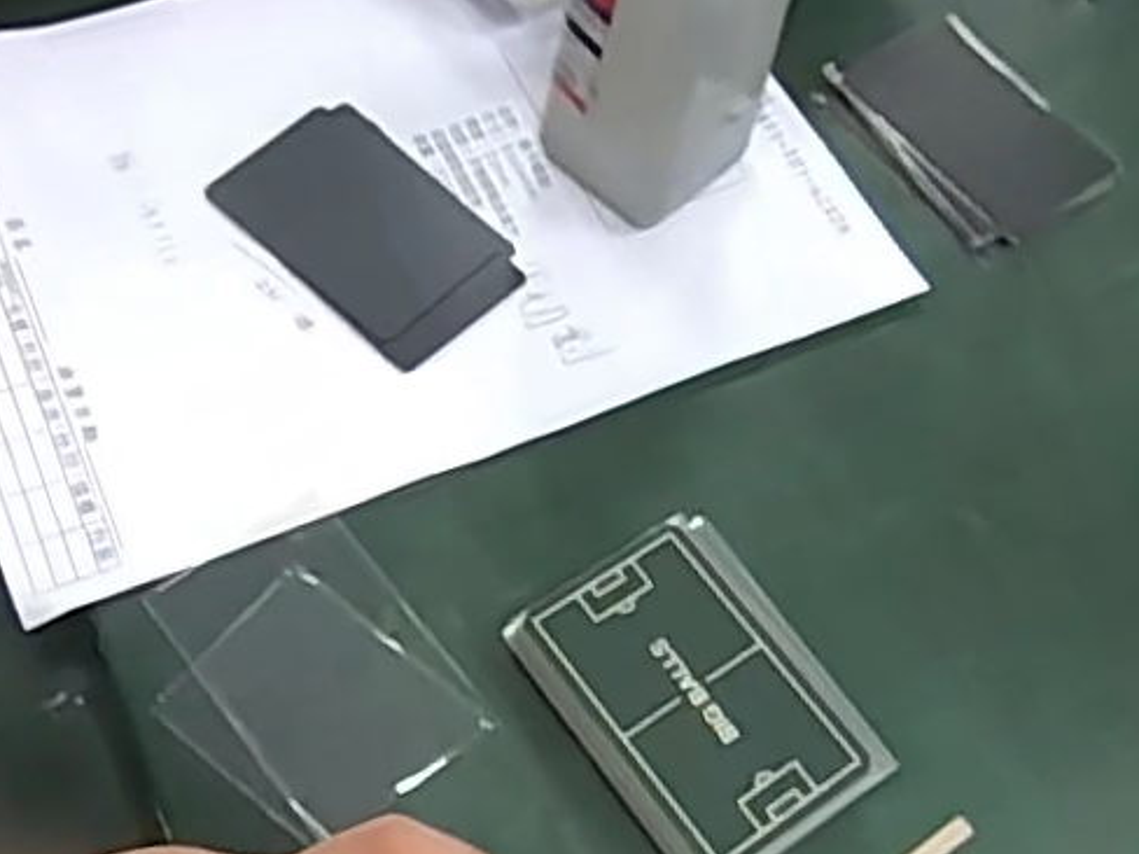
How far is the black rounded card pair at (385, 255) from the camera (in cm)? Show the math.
Edges: (267, 143), (473, 327)
Actual size ≈ 8.9 cm
Apparent size = √((473 - 267)² + (327 - 143)²) = 276 px
Focal length ≈ 1310 px
Distance from the camera = focal length × actual size / apparent size = 1310 × 8.9 / 276 = 42.2 cm
